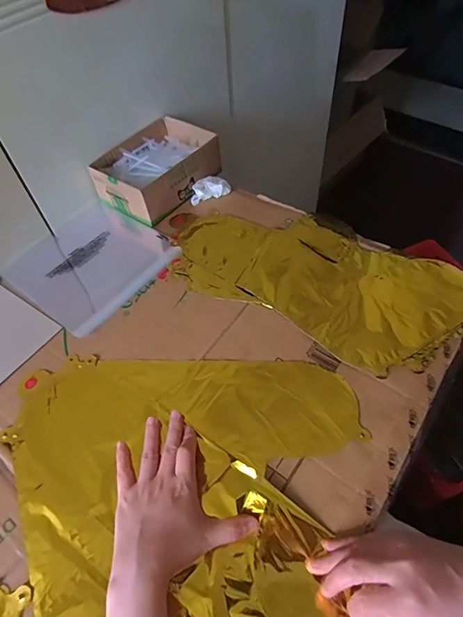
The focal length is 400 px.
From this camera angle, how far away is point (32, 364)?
0.498 m

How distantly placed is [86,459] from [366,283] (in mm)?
405

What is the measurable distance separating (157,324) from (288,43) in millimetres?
1294

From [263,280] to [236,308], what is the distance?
0.052 m

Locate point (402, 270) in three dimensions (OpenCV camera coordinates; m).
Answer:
(0.237, -0.053, 0.550)

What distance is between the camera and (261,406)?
0.445 metres

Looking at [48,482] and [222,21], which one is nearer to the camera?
[48,482]

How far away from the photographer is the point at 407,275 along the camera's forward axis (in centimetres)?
54.2

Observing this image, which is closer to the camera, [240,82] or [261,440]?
[261,440]

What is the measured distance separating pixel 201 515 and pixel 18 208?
0.556 meters

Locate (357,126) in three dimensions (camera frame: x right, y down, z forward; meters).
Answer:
(0.528, -0.764, 1.658)

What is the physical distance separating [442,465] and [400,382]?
284 mm

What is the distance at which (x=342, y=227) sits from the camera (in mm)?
619

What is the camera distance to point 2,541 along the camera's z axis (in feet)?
1.259

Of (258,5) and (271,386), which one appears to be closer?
(271,386)

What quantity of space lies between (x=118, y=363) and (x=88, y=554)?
0.202 meters

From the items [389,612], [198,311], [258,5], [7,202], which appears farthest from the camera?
[258,5]

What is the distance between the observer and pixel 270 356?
48.3 centimetres

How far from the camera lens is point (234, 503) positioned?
0.391m

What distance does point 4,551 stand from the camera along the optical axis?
379 millimetres

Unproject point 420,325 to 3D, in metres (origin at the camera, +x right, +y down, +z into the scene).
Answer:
(0.237, 0.021, 0.497)

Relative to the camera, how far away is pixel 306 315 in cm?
50.7

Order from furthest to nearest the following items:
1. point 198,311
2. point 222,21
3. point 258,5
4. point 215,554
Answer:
point 258,5
point 222,21
point 198,311
point 215,554
